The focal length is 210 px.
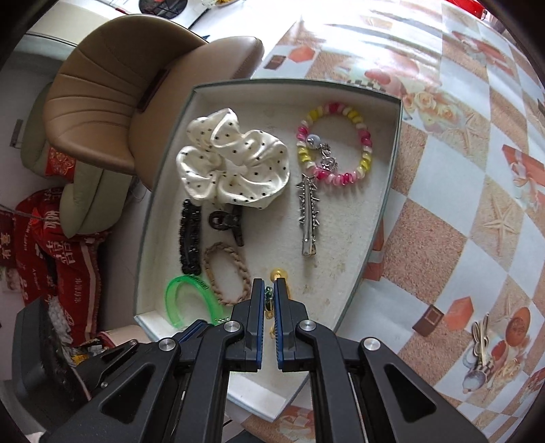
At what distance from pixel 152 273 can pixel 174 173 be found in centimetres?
12.0

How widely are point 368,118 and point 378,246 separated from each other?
3.95 inches

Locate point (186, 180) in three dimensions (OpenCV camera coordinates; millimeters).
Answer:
(-63, -40, 150)

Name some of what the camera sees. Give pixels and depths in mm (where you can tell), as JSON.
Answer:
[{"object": "checked tablecloth", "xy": [442, 204], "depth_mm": 118}, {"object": "pink-yellow bead bracelet", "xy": [360, 163]}, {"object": "white lined tray", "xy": [387, 176]}, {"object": "green bangle", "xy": [191, 296]}, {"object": "polka-dot scrunchie", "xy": [231, 163], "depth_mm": 157}, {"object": "tan padded chair", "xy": [136, 85], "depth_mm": 484}]

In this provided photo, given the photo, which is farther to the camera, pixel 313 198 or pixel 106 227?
pixel 106 227

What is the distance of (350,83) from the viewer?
14.6cm

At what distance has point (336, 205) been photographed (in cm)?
15.0

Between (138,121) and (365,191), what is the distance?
26.34 inches

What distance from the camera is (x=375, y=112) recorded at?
126 mm

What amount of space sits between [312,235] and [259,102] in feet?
0.44

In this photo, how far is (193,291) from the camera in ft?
0.67

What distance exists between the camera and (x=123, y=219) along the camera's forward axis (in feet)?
3.88

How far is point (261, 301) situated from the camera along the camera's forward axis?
0.10 m

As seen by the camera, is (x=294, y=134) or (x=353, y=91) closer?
(x=353, y=91)

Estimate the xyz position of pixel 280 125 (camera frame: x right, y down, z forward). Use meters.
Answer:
(0.011, -0.094, 0.167)

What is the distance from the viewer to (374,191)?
13.9cm

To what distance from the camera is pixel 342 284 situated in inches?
5.83

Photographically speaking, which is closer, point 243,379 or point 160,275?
point 243,379
